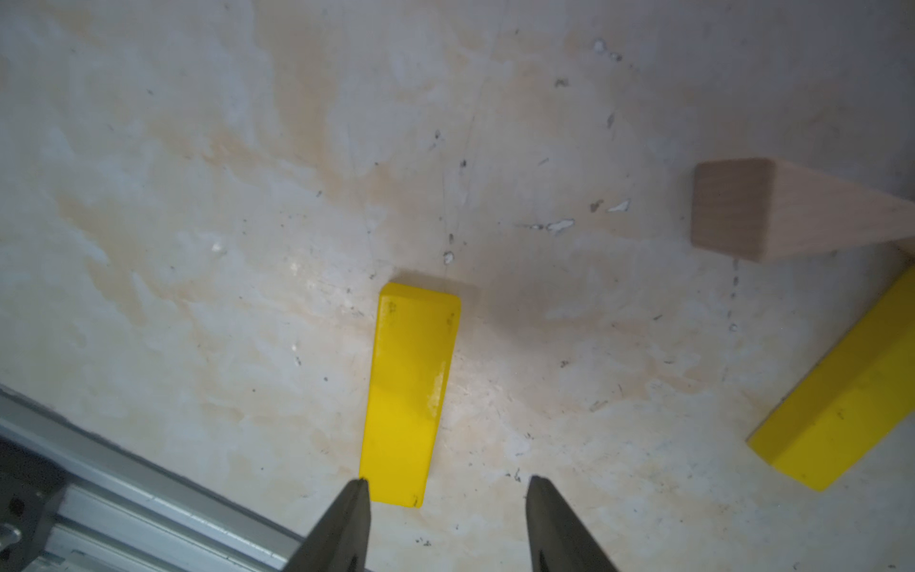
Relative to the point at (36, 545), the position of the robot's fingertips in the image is higher.
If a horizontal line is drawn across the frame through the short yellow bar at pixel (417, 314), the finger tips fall below it.
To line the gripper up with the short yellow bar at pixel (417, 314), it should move 0.5 in left and 1.2 in up.
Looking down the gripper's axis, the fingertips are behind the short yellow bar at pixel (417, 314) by 1.5 in.
